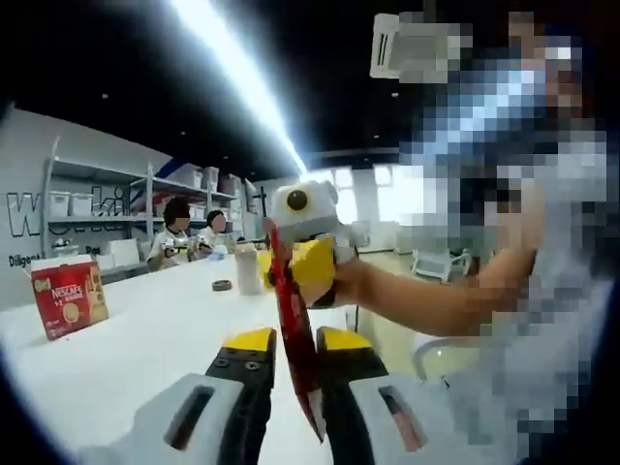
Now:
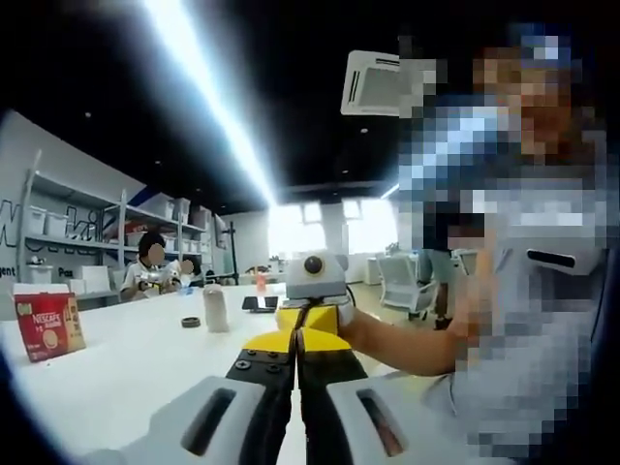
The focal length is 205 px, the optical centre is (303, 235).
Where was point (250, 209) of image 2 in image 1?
[280, 176]
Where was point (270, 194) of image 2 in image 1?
[300, 160]
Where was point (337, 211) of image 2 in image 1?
[368, 177]
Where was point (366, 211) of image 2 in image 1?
[397, 178]
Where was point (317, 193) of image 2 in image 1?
[348, 158]
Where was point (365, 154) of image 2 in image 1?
[396, 119]
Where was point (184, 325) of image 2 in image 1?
[215, 288]
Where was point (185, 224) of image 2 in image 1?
[214, 192]
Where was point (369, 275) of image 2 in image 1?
[399, 244]
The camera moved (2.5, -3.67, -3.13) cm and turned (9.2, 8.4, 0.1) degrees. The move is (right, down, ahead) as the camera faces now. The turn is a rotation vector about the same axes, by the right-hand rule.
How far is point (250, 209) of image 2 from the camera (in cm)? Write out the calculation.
Match in image 1: (280, 176)
Lens distortion: small
With the camera's turn undone = (280, 176) rotated by (-9.2, -8.4, -0.1) degrees = (250, 209)
Shift in x = 250 - 250 = 0 px, too small to triangulate
Depth by eye ≈ 511.4 cm
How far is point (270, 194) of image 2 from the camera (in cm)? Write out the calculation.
Match in image 1: (300, 160)
Lens distortion: small
With the camera's turn undone = (300, 160) rotated by (-9.2, -8.4, -0.1) degrees = (270, 195)
Shift in y = 195 - 194 = 1 px, too small to triangulate
Depth by eye ≈ 463.4 cm
